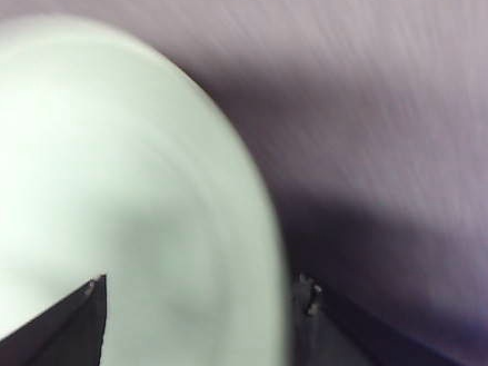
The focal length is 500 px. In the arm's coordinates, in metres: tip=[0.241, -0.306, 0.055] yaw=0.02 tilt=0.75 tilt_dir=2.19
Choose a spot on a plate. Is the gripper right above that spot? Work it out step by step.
Plate: at (61, 199)
Spot straight below the gripper: (252, 294)
Gap right in the image ≈ -0.083 m
Gap up in the image ≈ 0.041 m
Image right, in the arm's axes = (cos(yaw), sin(yaw)) = (cos(0.02), sin(0.02)) = (1.000, 0.020)
Image up, in the arm's axes = (-sin(yaw), cos(yaw)) = (-0.020, 1.000)
Move = gap right * image right + gap up * image up = -0.083 * (1.000, 0.020) + 0.041 * (-0.020, 1.000) = (-0.084, 0.039) m
Target = tip + move = (0.241, -0.306) + (-0.084, 0.039) = (0.157, -0.267) m
Distance to move = sqrt((-0.084)^2 + 0.039^2) = 0.093 m
Lined up (within 0.02 m)? 0.093 >= 0.02, so no
